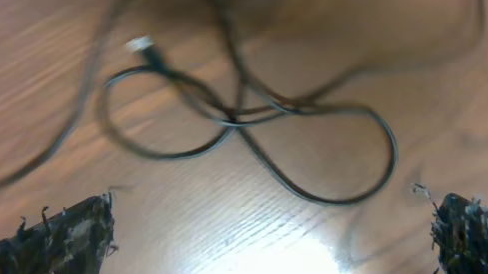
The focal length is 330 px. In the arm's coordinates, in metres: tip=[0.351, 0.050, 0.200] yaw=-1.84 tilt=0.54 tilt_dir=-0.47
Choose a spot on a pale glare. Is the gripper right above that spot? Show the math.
Pale glare: pixel (296, 270)
Where the gripper would land: (242, 173)
Error right in the picture ≈ 0.051 m
Error up in the picture ≈ -0.091 m
Picture right, in the arm's axes = (cos(yaw), sin(yaw)) = (cos(-1.84), sin(-1.84)) = (-0.266, -0.964)
Picture up, in the arm's axes = (-sin(yaw), cos(yaw)) = (0.964, -0.266)
Move = error right × picture right + error up × picture up = 0.051 × (-0.266, -0.964) + (-0.091) × (0.964, -0.266) = (-0.101, -0.025) m
Goal = tip + move = (0.351, 0.050) + (-0.101, -0.025) = (0.250, 0.025) m
Distance to move = √((-0.101)² + (-0.025)²) = 0.104 m
Lined up (within 0.02 m)? 0.104 ≥ 0.02, so no
